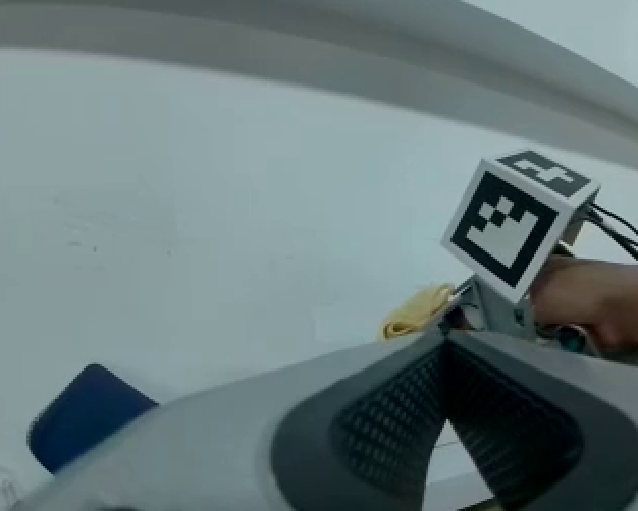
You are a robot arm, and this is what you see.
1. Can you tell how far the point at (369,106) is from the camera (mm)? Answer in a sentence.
The point at (369,106) has a depth from the camera of 513 mm.
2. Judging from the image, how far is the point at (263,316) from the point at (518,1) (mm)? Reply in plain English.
Straight-line distance, the point at (263,316) to the point at (518,1): 710 mm.
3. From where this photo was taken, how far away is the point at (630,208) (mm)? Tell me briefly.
The camera depth at the point at (630,208) is 566 mm.
